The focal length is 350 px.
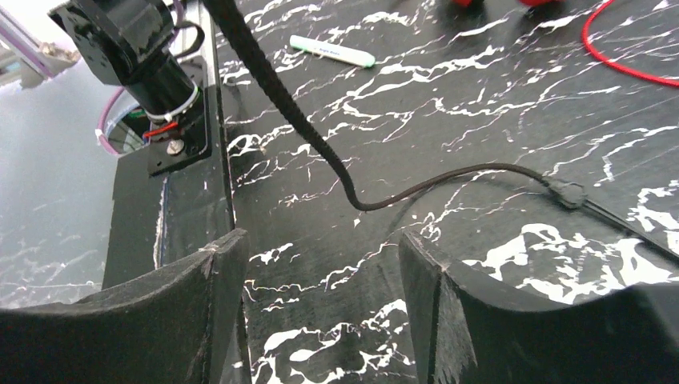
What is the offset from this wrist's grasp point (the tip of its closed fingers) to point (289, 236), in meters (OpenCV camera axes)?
(-0.032, 0.014, 0.123)

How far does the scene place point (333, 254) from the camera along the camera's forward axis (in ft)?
0.830

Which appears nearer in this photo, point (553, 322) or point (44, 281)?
point (553, 322)

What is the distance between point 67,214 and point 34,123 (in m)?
0.248

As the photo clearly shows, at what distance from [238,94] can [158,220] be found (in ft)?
0.561

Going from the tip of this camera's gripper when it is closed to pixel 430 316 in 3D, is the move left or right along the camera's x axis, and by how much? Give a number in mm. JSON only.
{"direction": "right", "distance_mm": 34}

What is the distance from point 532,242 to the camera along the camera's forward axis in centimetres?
22.1

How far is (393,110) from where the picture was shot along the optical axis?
1.050 feet

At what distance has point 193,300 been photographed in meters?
0.091

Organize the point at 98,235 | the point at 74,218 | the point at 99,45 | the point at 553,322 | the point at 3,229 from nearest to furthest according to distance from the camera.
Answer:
the point at 553,322
the point at 99,45
the point at 98,235
the point at 74,218
the point at 3,229

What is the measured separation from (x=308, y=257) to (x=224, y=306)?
0.468ft

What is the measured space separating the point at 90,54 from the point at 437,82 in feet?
1.054

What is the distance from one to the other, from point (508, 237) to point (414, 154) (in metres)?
0.098

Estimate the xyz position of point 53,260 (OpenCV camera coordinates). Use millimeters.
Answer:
(-274, 62, 328)

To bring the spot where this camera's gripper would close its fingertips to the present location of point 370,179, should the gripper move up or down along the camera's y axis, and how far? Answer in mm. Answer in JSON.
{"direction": "up", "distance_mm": 31}

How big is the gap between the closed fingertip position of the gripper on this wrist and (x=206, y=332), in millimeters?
62

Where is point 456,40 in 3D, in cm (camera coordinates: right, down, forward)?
(11.9, -15.9, 35.3)

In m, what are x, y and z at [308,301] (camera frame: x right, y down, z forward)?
(-0.022, 0.073, 0.238)

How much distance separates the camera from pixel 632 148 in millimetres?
238

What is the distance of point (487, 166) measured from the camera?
259 mm

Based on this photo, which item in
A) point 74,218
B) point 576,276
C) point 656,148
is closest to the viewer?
point 576,276

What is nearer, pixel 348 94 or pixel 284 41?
pixel 348 94

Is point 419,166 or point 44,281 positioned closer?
point 419,166

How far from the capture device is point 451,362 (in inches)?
3.28

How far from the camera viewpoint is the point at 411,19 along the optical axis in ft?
1.294

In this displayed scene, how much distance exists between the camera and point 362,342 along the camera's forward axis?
0.214 m

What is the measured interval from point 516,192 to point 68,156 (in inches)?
19.64
